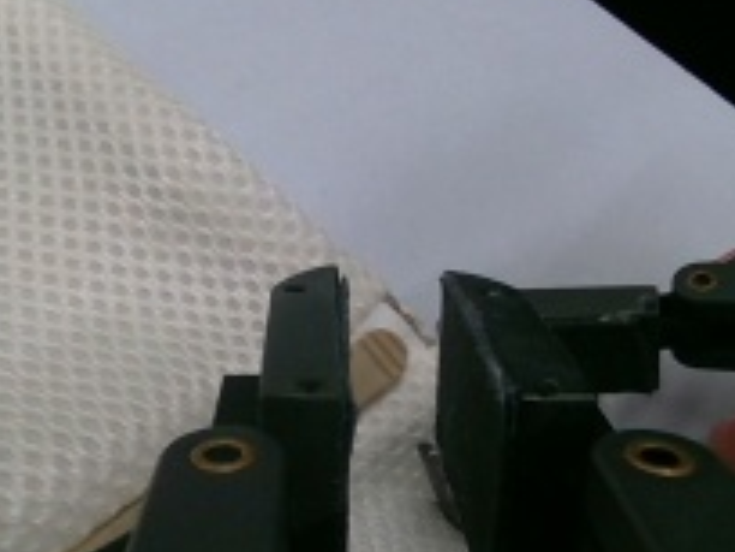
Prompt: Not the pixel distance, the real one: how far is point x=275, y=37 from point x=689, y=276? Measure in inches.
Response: 4.5in.

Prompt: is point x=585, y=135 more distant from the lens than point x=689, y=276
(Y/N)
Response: Y.

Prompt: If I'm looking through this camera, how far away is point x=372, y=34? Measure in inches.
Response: 8.5in.

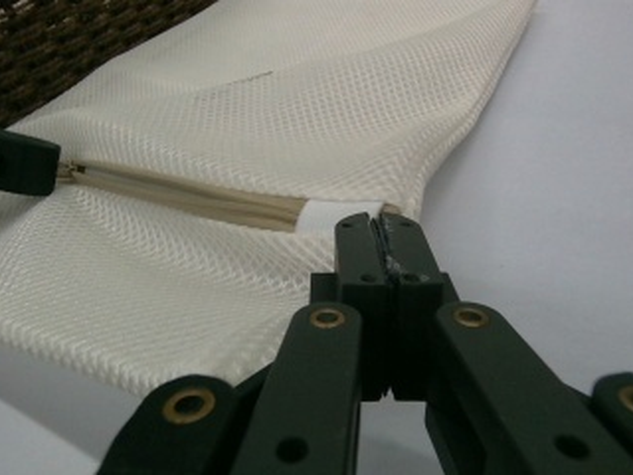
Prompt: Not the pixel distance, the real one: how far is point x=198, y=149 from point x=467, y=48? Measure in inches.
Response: 6.5in.

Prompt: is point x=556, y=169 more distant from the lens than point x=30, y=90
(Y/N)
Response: N.

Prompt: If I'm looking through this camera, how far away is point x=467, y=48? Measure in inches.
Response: 9.6in.

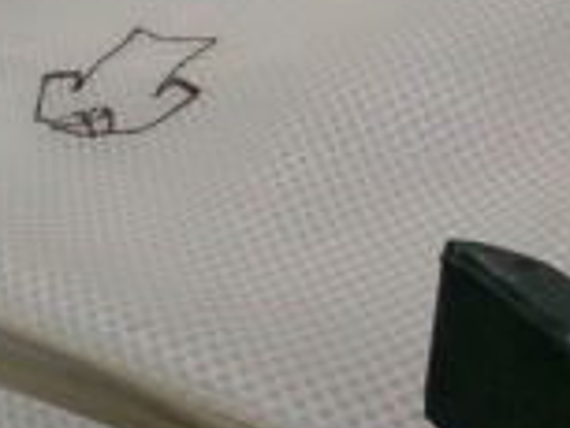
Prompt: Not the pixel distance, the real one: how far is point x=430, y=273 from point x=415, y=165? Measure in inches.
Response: 1.5in.

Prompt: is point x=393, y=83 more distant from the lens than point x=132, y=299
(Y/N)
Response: Y.

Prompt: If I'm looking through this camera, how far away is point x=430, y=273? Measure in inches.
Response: 7.6in.

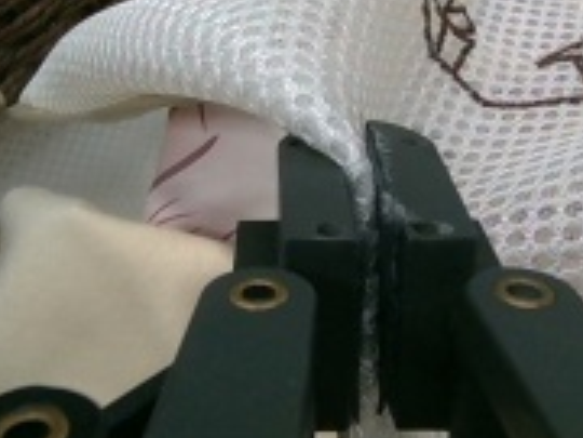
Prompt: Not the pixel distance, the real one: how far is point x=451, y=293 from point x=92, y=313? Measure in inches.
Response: 2.7in.

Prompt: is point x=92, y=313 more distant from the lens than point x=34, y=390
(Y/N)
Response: Y.

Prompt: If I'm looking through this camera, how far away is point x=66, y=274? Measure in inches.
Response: 5.0in.

